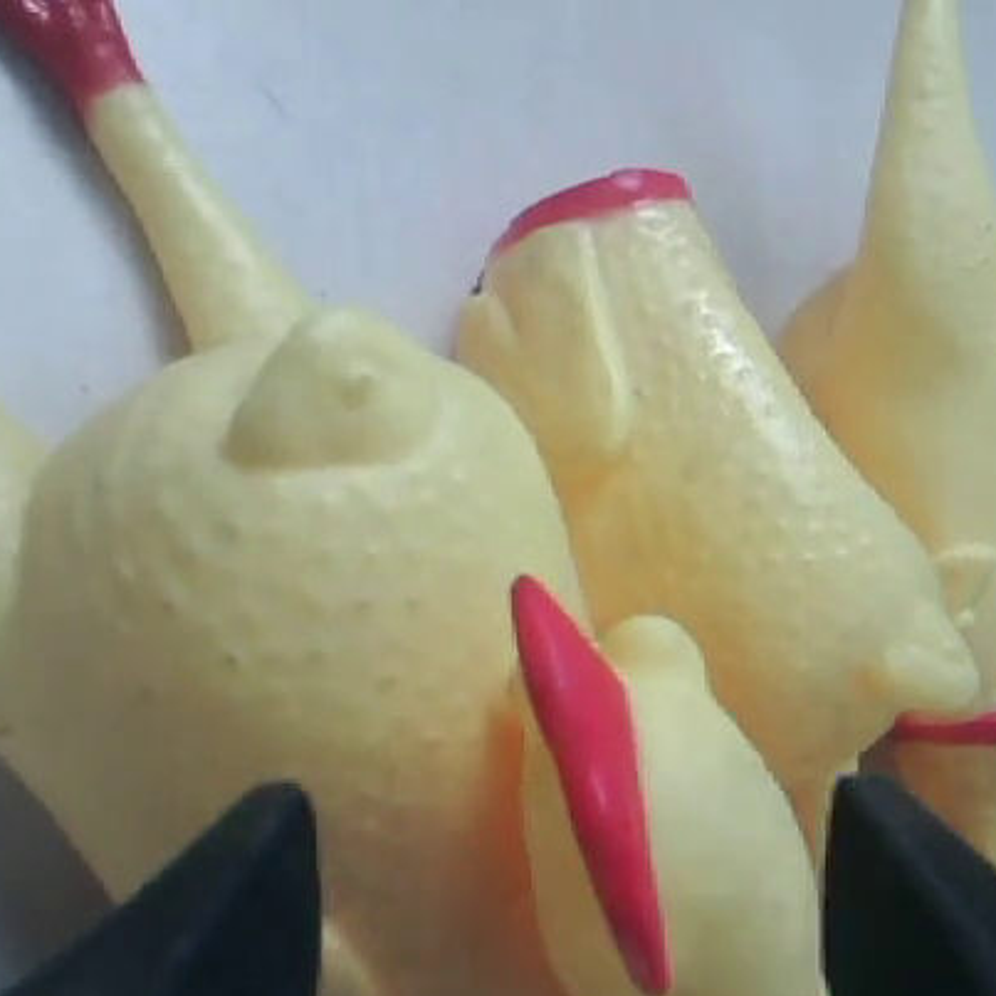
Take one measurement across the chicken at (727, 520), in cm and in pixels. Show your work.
Real span ~ 12.1 cm
Endpoints: (509, 226), (883, 730)
Apparent span = sqrt((883 - 509)**2 + (730 - 226)**2) = 628 px
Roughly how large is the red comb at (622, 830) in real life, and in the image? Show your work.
Real span ~ 4.5 cm
Endpoints: (540, 584), (669, 970)
Apparent span = sqrt((669 - 540)**2 + (970 - 584)**2) = 407 px
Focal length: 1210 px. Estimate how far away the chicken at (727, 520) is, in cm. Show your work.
Depth = focal length * real span / apparent span = 1210 * 12.1 / 628 = 23.3 cm
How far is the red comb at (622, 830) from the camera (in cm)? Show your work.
Depth = focal length * real span / apparent span = 1210 * 4.5 / 407 = 13.4 cm
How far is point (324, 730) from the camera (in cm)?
14.9
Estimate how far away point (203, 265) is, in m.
0.215
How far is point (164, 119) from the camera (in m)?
0.223
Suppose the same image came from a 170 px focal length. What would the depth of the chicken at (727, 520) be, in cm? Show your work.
Depth = focal length * real span / apparent span = 170 * 12.1 / 628 = 3.3 cm
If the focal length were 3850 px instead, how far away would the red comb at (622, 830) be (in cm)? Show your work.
Depth = focal length * real span / apparent span = 3850 * 4.5 / 407 = 42.6 cm
